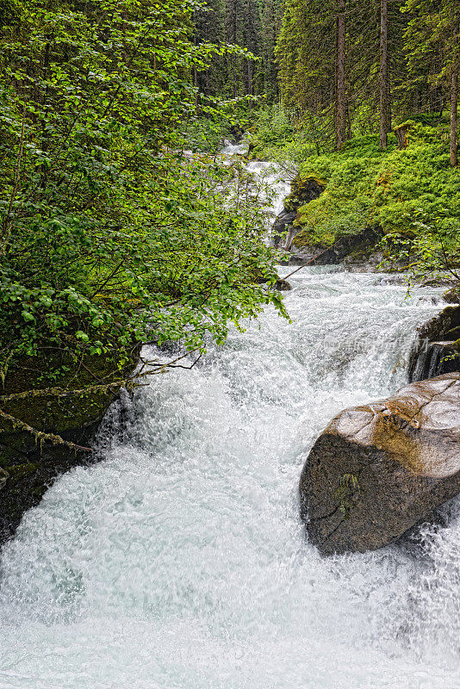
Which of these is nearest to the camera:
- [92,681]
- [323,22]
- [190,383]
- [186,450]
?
[92,681]

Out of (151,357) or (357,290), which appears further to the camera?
(357,290)

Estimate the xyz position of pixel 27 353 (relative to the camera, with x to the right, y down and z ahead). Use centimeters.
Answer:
(-211, 9, 400)

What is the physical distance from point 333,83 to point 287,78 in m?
6.14

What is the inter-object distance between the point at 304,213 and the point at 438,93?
10034mm

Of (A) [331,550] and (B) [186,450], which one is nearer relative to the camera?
(A) [331,550]

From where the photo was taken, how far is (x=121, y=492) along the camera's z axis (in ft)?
16.8

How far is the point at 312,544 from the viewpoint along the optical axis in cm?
452

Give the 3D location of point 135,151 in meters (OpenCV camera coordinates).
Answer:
(-1.03, -2.12, 4.21)

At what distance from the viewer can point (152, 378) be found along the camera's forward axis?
6.87 metres

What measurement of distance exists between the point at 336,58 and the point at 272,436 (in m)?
23.8

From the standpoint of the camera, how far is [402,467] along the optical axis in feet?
13.6

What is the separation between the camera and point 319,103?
2322 centimetres

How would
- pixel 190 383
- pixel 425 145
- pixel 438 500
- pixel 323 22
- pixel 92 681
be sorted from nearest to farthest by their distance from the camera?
1. pixel 92 681
2. pixel 438 500
3. pixel 190 383
4. pixel 425 145
5. pixel 323 22

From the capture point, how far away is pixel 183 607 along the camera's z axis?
13.3ft

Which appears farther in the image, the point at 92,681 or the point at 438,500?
the point at 438,500

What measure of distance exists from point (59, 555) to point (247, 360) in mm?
4662

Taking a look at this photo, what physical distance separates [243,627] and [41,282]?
3.95 meters

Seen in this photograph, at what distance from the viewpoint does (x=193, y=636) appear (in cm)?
377

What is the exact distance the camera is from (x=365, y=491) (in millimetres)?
4262

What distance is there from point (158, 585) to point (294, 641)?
4.90 feet

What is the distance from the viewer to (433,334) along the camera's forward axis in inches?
281

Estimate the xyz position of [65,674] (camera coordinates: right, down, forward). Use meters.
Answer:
(-1.39, 2.79, 3.25)
